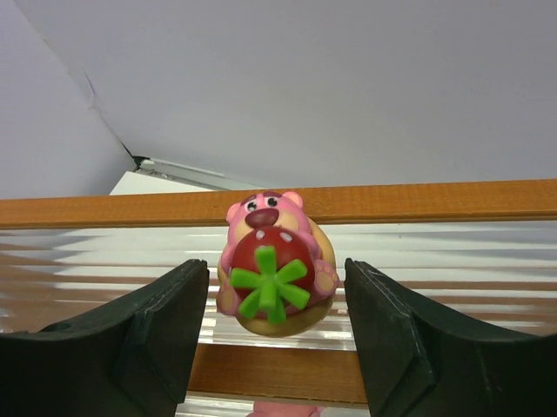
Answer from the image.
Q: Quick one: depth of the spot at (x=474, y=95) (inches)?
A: 12.3 inches
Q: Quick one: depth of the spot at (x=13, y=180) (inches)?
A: 19.4 inches
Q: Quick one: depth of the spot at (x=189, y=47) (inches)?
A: 15.7 inches
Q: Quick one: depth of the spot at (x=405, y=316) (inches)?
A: 3.2 inches
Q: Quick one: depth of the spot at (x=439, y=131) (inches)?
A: 14.3 inches
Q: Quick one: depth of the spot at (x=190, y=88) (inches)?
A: 18.0 inches
